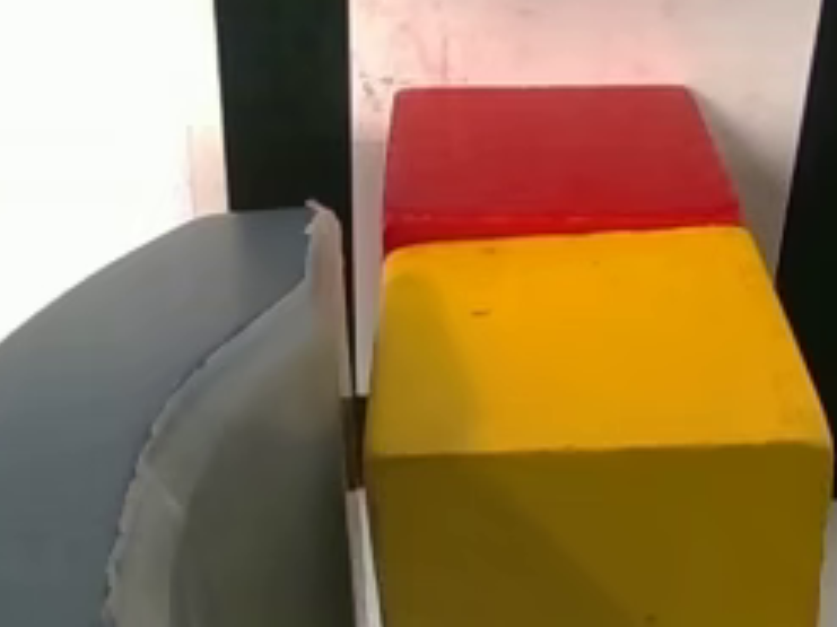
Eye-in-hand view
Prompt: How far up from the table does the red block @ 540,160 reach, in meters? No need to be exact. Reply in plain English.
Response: The red block @ 540,160 rises 0.04 metres from the table.

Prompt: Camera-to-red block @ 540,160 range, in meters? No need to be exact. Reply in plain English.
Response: From where the picture was taken, the red block @ 540,160 is about 0.16 metres away.

